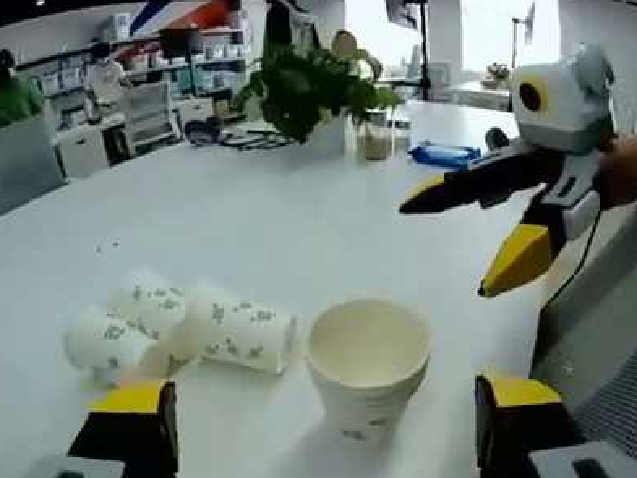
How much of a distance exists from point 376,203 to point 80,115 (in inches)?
197.35

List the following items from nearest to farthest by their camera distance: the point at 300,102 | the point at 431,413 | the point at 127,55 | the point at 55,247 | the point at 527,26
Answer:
the point at 431,413 < the point at 55,247 < the point at 300,102 < the point at 527,26 < the point at 127,55

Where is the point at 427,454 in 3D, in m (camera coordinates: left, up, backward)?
(-0.079, -0.160, -0.208)

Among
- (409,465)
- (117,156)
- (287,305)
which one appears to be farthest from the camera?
(117,156)

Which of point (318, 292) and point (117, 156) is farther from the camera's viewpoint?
point (117, 156)

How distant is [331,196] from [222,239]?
224mm

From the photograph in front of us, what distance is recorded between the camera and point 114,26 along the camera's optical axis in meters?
3.748

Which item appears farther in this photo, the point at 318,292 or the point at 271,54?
the point at 271,54

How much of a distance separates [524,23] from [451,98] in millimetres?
1289

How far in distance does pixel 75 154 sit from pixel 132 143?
54.7 cm

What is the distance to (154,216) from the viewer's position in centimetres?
60.2

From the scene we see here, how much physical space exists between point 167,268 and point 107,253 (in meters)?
0.141

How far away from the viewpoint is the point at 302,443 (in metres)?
0.227

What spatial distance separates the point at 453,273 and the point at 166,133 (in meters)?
2.986

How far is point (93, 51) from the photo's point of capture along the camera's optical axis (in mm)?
3083

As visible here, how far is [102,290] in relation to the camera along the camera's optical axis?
398 millimetres

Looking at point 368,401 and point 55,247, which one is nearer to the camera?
point 368,401

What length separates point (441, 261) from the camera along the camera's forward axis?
0.429 meters

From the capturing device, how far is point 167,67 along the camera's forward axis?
4464 mm

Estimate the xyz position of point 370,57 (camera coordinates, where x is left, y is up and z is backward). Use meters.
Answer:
(-0.126, 0.439, -0.745)

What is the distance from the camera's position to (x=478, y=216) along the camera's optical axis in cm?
53.3

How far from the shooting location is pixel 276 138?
1.085m

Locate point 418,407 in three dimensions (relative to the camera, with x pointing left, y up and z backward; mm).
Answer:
(-81, -138, -247)
